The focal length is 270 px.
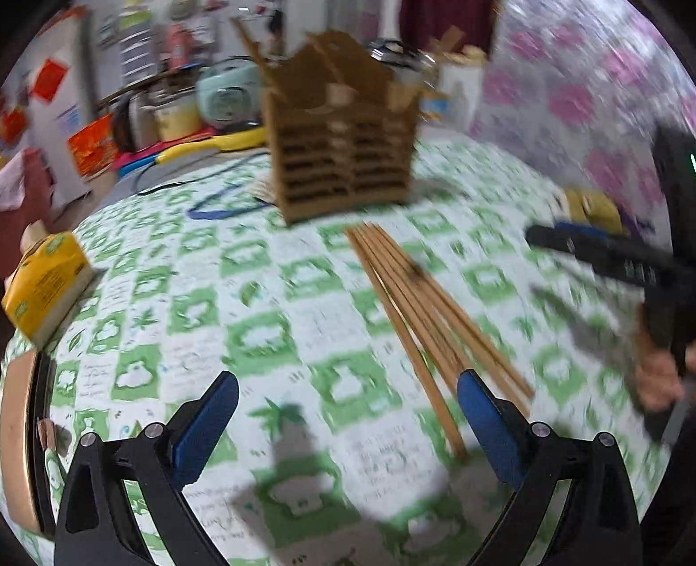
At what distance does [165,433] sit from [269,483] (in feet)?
0.231

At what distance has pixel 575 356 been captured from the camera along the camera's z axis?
0.155 m

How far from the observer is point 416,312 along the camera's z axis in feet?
0.604

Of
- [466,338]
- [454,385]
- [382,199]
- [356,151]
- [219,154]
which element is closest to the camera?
[454,385]

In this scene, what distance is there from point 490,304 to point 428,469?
13.7 centimetres

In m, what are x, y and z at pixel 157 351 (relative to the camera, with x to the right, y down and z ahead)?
(-0.135, 0.047, 0.154)

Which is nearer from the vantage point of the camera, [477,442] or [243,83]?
[477,442]

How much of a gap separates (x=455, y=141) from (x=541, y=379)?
0.585 metres

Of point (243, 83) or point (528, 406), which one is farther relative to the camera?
point (243, 83)

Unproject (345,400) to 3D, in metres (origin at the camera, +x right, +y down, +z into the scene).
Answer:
(-0.001, 0.065, 0.141)

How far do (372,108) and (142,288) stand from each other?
0.874ft

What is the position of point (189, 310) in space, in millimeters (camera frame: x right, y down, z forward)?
(-121, 20, 182)

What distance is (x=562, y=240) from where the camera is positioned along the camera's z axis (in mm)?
131

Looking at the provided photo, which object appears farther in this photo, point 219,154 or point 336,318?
point 219,154

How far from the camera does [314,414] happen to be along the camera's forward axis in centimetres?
13.5

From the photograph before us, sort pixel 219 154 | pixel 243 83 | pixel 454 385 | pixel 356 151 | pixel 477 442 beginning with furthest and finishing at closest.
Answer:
pixel 243 83
pixel 219 154
pixel 356 151
pixel 454 385
pixel 477 442

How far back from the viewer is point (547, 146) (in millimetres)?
482

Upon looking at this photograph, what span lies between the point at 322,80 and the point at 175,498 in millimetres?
315

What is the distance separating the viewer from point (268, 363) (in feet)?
0.513

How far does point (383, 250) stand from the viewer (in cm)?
23.5

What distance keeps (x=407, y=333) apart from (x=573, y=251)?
12.6cm

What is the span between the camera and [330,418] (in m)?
0.133

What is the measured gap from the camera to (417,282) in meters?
0.207
